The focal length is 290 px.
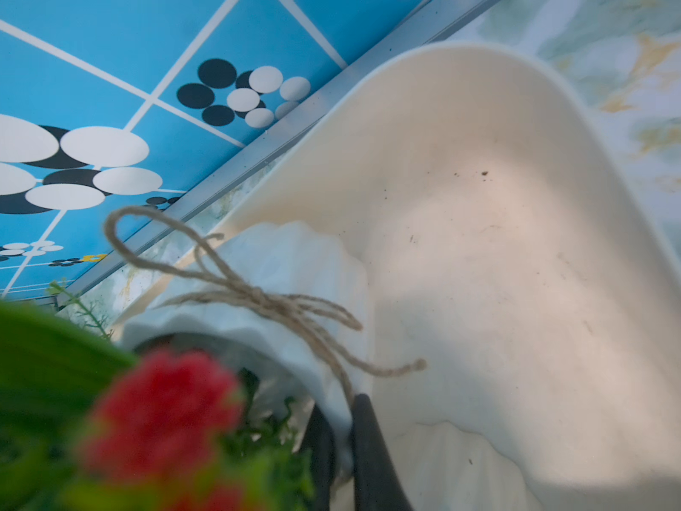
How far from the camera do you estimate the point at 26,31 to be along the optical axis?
0.459 ft

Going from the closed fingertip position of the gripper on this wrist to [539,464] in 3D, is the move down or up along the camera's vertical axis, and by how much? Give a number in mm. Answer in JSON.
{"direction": "down", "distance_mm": 54}

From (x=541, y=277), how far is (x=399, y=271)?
0.073m

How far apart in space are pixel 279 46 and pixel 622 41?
0.602 ft

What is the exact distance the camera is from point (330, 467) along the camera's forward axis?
0.067 m

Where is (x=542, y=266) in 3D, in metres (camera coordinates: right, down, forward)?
(0.102, 0.005, 0.149)

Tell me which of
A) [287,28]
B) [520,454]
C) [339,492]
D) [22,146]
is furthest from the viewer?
[22,146]

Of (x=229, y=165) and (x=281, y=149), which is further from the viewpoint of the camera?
(x=229, y=165)

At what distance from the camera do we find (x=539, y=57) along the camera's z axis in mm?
144

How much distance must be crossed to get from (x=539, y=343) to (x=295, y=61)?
227 mm

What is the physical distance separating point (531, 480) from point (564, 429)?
0.033 metres

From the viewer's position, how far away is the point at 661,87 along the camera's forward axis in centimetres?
12.6

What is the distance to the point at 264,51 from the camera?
19.1 centimetres

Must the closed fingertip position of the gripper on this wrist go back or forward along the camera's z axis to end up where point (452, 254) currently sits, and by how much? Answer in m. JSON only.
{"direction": "forward", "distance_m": 0.072}

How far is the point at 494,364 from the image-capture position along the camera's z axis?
16.2 cm

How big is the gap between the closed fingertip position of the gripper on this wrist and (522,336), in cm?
11.5

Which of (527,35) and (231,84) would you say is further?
(231,84)

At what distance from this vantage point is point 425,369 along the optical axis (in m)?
0.180

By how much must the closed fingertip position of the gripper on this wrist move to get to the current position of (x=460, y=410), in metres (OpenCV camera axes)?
(0.073, 0.036, 0.076)

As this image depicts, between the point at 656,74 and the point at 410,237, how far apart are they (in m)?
0.124

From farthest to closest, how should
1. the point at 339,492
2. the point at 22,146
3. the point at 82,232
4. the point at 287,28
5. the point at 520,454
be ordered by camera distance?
the point at 82,232 → the point at 22,146 → the point at 287,28 → the point at 520,454 → the point at 339,492

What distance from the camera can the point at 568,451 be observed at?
0.150 m

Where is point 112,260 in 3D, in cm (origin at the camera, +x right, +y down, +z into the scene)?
(-29.6, 0.6, 35.9)

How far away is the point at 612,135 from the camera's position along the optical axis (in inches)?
5.28

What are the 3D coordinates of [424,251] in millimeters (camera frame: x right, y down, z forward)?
(51, -2, 175)

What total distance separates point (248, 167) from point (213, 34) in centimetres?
10.4

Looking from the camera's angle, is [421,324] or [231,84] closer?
[421,324]
